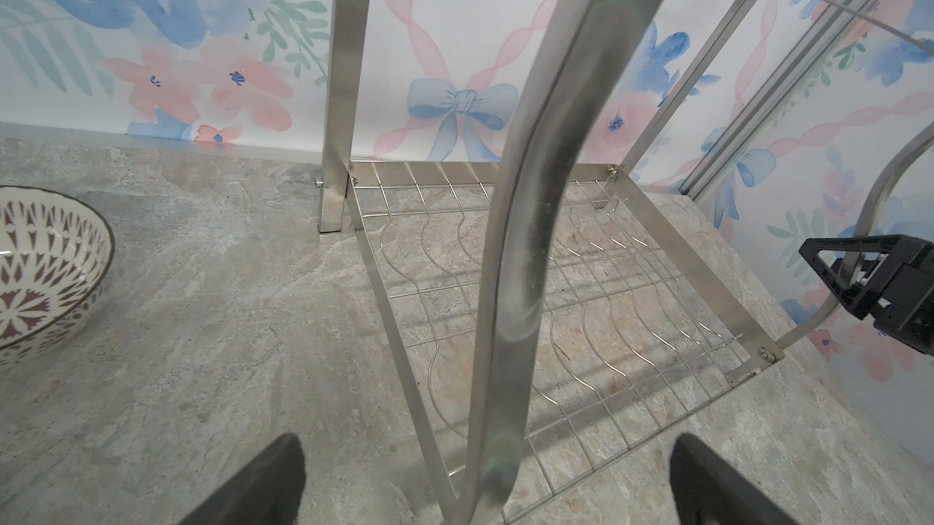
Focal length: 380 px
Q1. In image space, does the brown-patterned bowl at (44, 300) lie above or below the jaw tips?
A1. In the camera image, the brown-patterned bowl at (44, 300) is above the jaw tips.

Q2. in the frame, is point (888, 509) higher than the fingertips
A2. No.

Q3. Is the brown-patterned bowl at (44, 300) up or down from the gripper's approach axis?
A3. Move down.

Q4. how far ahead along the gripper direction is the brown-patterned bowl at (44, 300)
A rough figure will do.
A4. 138 millimeters forward.

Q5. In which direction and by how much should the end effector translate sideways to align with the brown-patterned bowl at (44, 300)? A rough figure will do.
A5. About 278 millimeters to the left.

